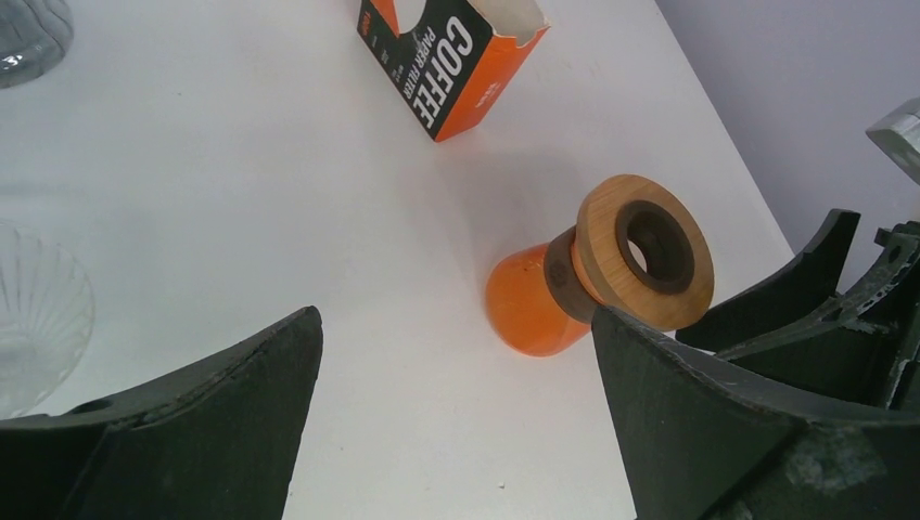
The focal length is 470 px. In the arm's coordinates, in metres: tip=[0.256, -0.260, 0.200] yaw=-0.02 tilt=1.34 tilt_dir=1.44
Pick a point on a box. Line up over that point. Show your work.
Box: at (451, 62)
Where the gripper would land: (334, 400)
Error right in the picture ≈ 0.042 m
Error up in the picture ≈ 0.235 m
Picture right, in the arm's axes = (cos(yaw), sin(yaw)) = (cos(-0.02), sin(-0.02)) = (1.000, -0.020)
Picture up, in the arm's axes = (-sin(yaw), cos(yaw)) = (0.020, 1.000)
Move = error right * picture right + error up * picture up = 0.042 * (1.000, -0.020) + 0.235 * (0.020, 1.000) = (0.047, 0.234) m
Goal = tip + move = (0.256, -0.260) + (0.047, 0.234) = (0.303, -0.026) m
Length of the move = sqrt(0.047^2 + 0.234^2) = 0.239 m
Lined up already (within 0.02 m)? 0.239 >= 0.02, so no
